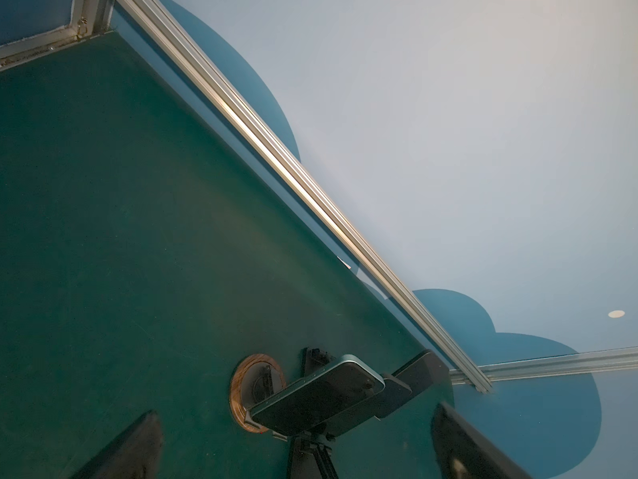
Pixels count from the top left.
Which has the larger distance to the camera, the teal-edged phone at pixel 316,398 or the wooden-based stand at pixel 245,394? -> Comparing the wooden-based stand at pixel 245,394 and the teal-edged phone at pixel 316,398, the more distant object is the wooden-based stand.
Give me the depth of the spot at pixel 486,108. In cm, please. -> The spot at pixel 486,108 sits 41.4 centimetres from the camera.
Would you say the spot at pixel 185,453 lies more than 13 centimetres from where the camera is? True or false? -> true
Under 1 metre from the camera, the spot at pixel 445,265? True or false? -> true
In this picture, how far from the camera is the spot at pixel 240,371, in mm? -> From the viewpoint of this photo, the spot at pixel 240,371 is 331 millimetres away.
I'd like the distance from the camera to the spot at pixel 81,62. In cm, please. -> From the lens, the spot at pixel 81,62 is about 34.2 centimetres away.
